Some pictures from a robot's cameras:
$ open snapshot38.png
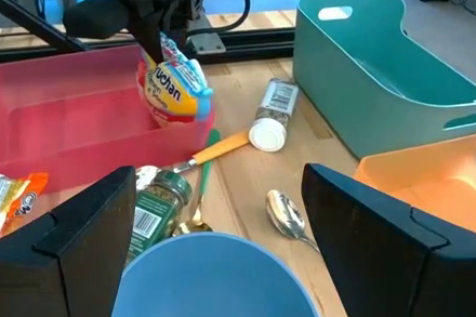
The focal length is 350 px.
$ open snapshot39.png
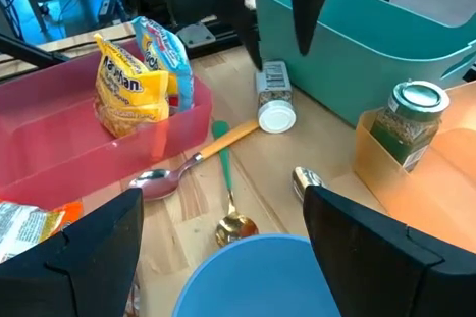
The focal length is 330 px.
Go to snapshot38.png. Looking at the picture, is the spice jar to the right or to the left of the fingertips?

left

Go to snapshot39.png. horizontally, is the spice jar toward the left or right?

right

